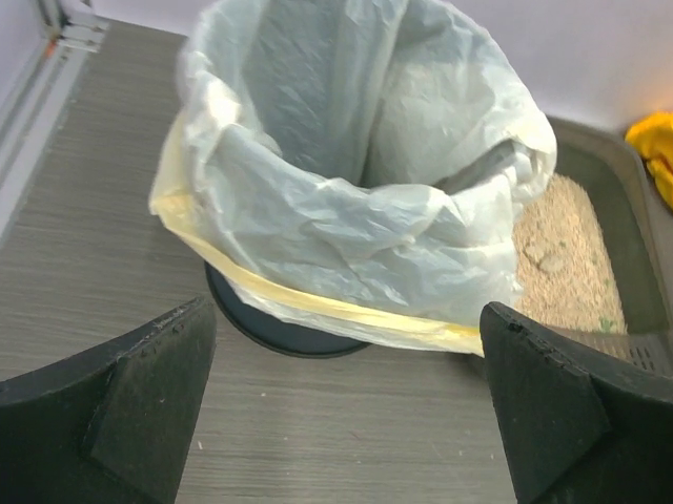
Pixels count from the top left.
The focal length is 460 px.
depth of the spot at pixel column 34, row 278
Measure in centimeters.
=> 44.3 cm.
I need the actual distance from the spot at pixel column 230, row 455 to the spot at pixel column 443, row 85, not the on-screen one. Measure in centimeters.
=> 35.5 cm.
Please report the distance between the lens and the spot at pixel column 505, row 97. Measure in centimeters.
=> 29.7 cm.
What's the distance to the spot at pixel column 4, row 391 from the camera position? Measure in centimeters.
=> 7.7 cm.
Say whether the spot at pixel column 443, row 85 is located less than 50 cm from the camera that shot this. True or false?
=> True.
